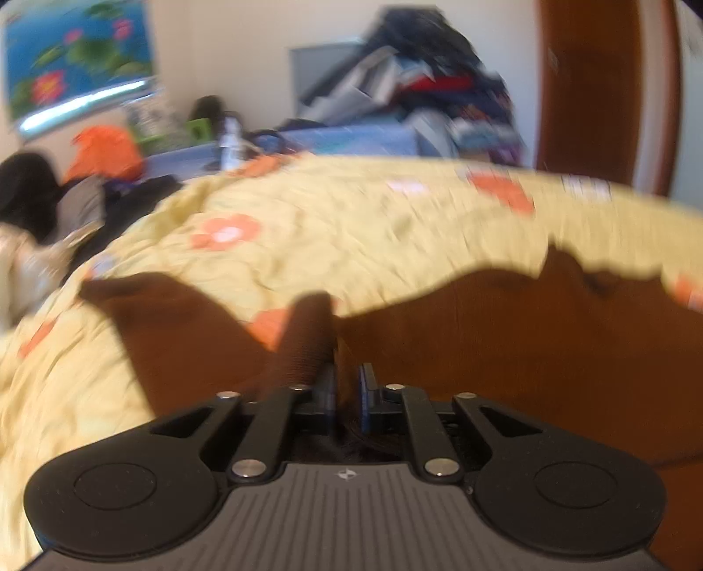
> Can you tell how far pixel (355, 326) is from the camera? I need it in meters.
~0.232 m.
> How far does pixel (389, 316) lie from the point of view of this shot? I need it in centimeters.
~23.9 cm.
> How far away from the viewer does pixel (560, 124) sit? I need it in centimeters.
~172.7 cm.
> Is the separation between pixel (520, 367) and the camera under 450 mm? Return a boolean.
True
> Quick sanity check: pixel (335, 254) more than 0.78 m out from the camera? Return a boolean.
False
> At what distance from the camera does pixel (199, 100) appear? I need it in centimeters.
~221.1 cm.
